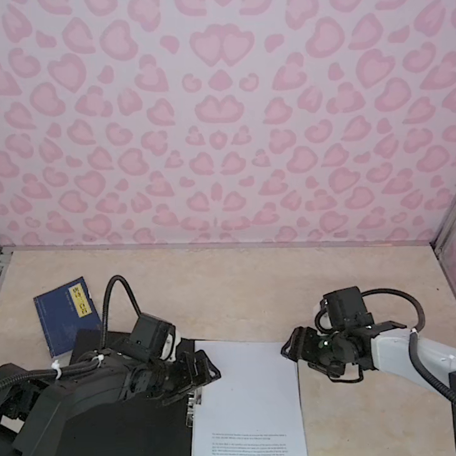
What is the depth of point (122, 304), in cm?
111.5
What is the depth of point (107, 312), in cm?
78.5
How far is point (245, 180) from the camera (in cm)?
111.6
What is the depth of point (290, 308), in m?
1.11
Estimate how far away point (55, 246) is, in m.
1.27
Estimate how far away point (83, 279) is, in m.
1.14
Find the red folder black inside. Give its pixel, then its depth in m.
(158, 441), 0.892 m
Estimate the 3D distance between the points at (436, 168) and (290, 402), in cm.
64.6
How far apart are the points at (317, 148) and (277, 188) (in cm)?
13.3
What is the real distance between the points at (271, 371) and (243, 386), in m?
0.08
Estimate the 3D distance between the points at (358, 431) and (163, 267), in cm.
59.2
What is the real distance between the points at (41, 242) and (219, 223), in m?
0.48
